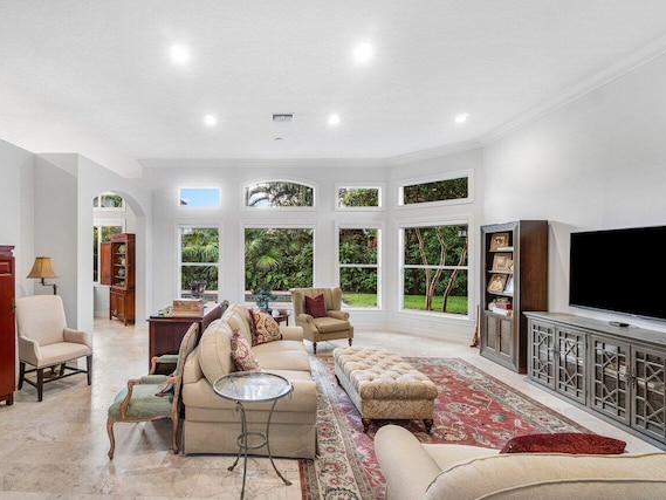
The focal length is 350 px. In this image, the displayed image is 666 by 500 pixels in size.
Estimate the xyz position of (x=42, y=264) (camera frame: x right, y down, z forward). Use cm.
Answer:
(-357, 17, 409)

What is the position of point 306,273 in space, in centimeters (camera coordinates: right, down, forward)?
(-57, 48, 717)

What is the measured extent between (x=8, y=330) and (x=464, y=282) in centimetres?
638

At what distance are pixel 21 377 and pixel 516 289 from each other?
19.5ft

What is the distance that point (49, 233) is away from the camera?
4372mm

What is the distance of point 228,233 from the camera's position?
270 inches

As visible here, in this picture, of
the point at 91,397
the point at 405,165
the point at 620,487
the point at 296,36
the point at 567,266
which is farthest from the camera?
the point at 405,165

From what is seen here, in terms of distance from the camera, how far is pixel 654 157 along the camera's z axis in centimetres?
335

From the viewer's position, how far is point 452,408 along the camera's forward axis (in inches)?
138

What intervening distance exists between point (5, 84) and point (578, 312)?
6946 millimetres

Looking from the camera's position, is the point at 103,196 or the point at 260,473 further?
the point at 103,196

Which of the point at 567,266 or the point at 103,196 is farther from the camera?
the point at 103,196

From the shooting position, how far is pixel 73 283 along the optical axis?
4417 millimetres

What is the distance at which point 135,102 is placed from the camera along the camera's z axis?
4.19 meters

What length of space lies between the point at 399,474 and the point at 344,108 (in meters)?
4.14

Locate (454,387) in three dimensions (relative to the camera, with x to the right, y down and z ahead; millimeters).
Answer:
(1379, 1563, 4044)

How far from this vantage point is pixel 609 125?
379 centimetres

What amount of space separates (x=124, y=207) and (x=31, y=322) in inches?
196

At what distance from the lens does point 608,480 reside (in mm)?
958

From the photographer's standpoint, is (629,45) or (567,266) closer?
(629,45)

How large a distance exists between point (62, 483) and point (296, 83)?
3972 mm

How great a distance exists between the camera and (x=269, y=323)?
4127mm

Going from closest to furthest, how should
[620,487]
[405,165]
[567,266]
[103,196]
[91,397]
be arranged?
[620,487] → [91,397] → [567,266] → [405,165] → [103,196]
